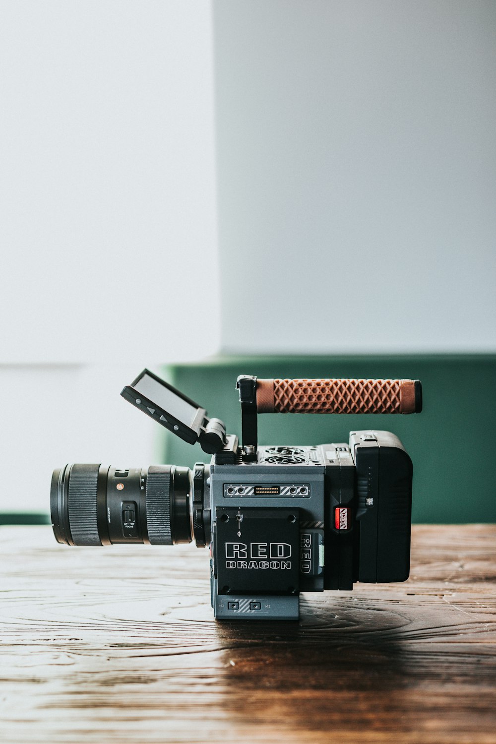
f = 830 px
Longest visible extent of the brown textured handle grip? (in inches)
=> 5.7 inches.
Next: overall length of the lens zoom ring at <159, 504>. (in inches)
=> 2.9 inches.
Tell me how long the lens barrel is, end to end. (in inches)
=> 5.6 inches.
